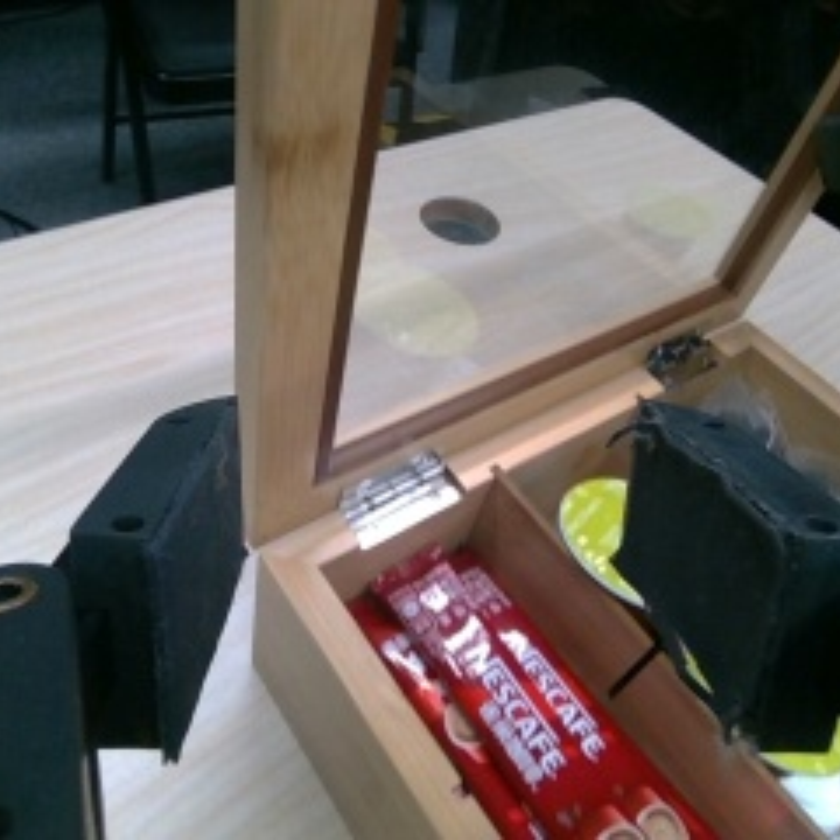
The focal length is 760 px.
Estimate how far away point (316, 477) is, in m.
0.209
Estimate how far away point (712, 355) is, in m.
0.301
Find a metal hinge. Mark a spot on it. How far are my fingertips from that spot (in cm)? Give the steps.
Where the fingertips would meet: at (439, 470), depth ≈ 11.4 cm
Metal hinge: at (393, 498), depth ≈ 23.0 cm
Ahead = object depth - fingertip depth = 23.0 - 11.4 = 11.6 cm
Right of the fingertips ≈ -0.4 cm
Down from the fingertips ≈ 1.6 cm
Total distance = √(ahead² + right² + down²) = √(11.6² + (-0.4)² + 1.6²) = 11.7 cm
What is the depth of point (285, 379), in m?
0.175
